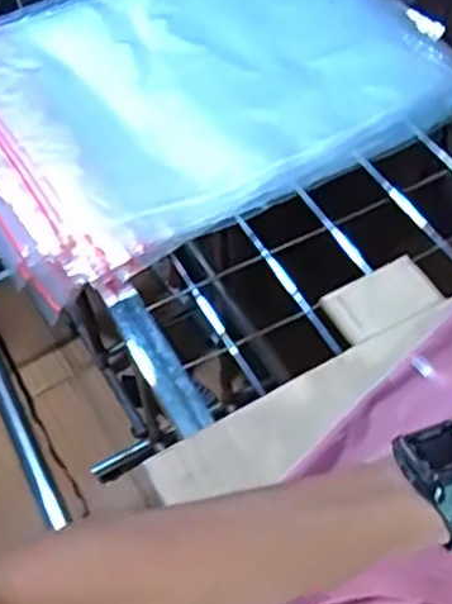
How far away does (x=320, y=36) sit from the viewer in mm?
734

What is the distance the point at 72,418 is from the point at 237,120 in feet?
3.736

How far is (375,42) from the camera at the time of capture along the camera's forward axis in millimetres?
742

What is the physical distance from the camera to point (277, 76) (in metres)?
0.699

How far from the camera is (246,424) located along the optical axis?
50.5 cm

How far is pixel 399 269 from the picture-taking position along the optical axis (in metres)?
0.572

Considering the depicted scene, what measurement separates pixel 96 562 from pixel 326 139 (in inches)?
16.67

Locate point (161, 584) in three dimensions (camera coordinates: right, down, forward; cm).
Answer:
(-3.2, 14.1, 37.3)

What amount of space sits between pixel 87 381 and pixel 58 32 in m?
1.020

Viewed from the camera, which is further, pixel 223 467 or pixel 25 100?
pixel 25 100

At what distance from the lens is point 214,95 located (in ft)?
2.256

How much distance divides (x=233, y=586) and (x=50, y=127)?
0.420m

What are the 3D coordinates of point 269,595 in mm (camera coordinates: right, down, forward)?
(22, 152, 385)

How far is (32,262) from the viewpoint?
0.590 m

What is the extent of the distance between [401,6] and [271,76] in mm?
207

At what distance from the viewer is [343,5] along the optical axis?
2.549 feet

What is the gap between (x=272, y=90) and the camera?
0.688 m

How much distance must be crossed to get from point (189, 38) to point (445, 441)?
19.81 inches

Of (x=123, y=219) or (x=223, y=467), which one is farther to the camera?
(x=123, y=219)

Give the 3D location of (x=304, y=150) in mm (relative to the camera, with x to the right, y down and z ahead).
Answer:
(68, -133, 648)

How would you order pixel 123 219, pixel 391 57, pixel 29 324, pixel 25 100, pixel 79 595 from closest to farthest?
pixel 79 595 < pixel 123 219 < pixel 25 100 < pixel 391 57 < pixel 29 324

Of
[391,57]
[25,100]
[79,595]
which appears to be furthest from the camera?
[391,57]
